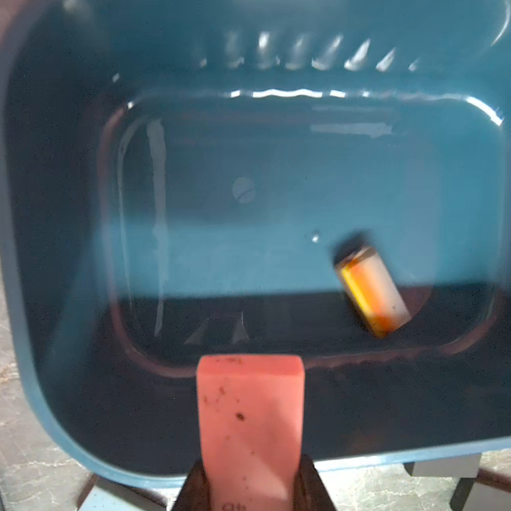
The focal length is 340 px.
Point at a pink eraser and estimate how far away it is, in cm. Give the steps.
Position in the image: (250, 388)
Opposite edges: (201, 445), (301, 445)
Apparent size = 301 - 201 = 100 px
Actual size ≈ 2.4 cm
Depth = focal length × actual size / apparent size = 340 × 2.4 / 100 = 8.2 cm
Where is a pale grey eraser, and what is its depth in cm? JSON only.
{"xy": [485, 501], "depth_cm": 21.7}
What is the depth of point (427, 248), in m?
0.191
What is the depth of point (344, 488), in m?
0.213
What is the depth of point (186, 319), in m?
0.180
